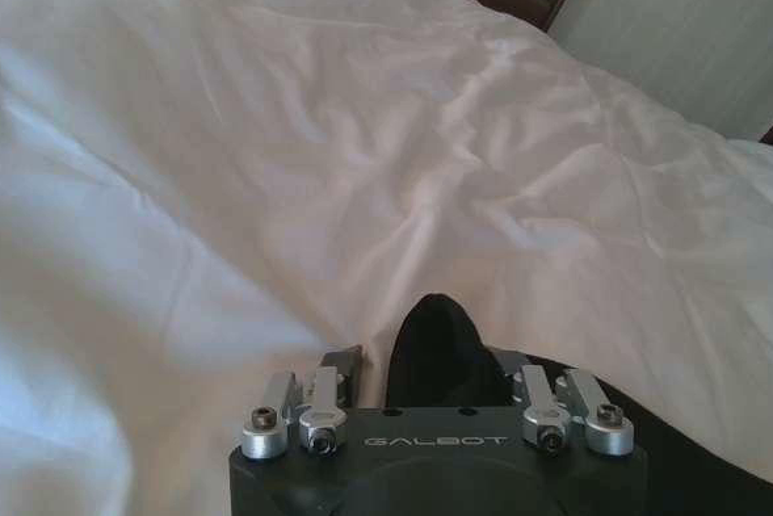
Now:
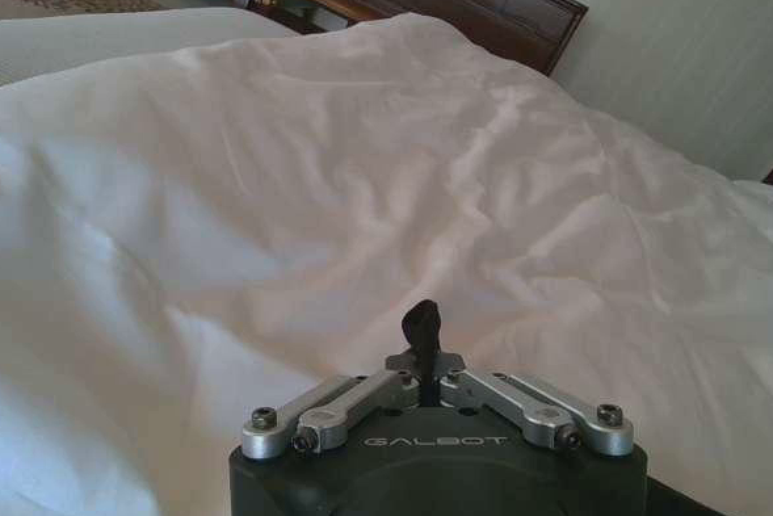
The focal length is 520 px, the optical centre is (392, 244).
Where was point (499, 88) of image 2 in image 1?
[492, 39]
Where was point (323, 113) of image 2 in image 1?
[307, 49]
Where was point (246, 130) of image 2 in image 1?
[222, 57]
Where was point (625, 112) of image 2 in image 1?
[621, 73]
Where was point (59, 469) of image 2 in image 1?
[7, 382]
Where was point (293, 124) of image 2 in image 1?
[274, 56]
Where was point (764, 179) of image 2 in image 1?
[762, 138]
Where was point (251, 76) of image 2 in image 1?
[229, 7]
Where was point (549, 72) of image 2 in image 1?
[546, 28]
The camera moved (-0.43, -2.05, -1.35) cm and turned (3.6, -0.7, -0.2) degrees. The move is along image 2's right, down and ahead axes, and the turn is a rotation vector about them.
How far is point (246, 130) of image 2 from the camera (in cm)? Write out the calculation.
In image 1: (222, 57)
Lens distortion: small
With the camera's turn undone = (222, 57) rotated by (-3.6, 0.7, 0.2) degrees = (233, 93)
Shift in y = 93 - 130 = -37 px
Pixels from centre = 93 - 244 = -151 px
Depth = (focal length * move down - pixels from centre * move ahead) / shift = (520 * (-2.05) - (-151) * (-1.35)) / (-37) = (-1066 - 203.85) / (-37) = -1269.85 / (-37) = 34.3 cm
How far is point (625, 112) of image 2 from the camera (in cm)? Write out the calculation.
In image 1: (621, 73)
Lens distortion: small
With the camera's turn undone = (621, 73) rotated by (-3.6, 0.7, 0.2) degrees = (625, 108)
Shift in y = 108 - 112 = -4 px, too small to triangulate
Depth ≈ 321.7 cm
